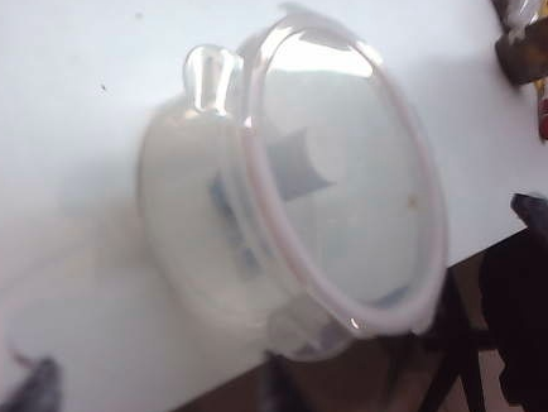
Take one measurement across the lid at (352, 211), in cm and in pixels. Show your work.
Physical size ≈ 14.8 cm
Edges: (281, 22), (397, 331)
Size in the image = √((397 - 281)² + (331 - 22)²) = 330 px
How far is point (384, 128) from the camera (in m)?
0.319
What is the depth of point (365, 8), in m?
0.528
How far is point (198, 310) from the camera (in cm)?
28.6
